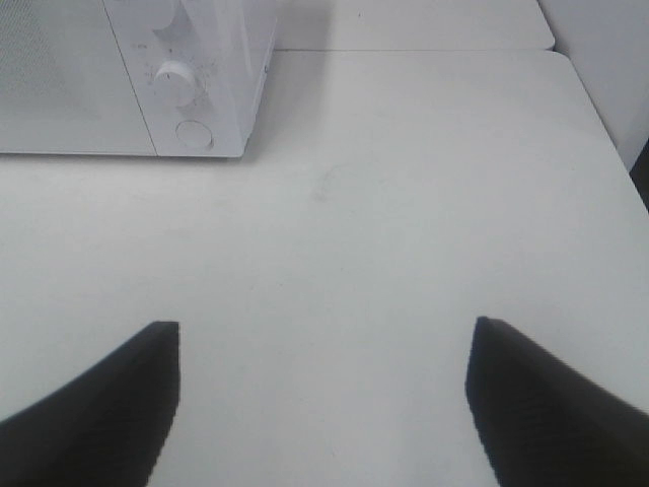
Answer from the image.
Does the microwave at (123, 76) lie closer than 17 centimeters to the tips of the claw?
no

